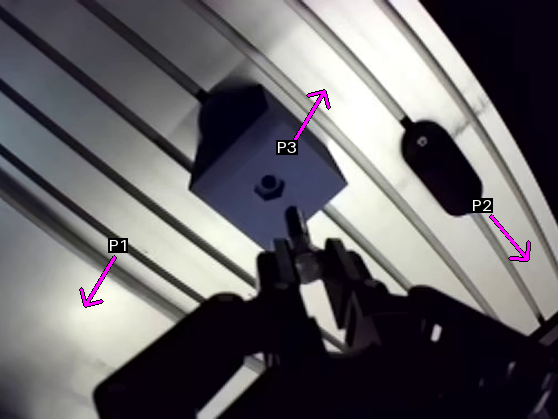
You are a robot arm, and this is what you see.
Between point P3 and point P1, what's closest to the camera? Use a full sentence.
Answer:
In the depth comparison of point P3 and point P1, the closer one is point P3.
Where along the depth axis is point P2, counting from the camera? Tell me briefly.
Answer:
Point P2 lies at roughly 424 millimetres from the camera.
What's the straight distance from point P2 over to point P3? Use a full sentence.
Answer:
The distance of point P2 from point P3 is about 305 millimetres.
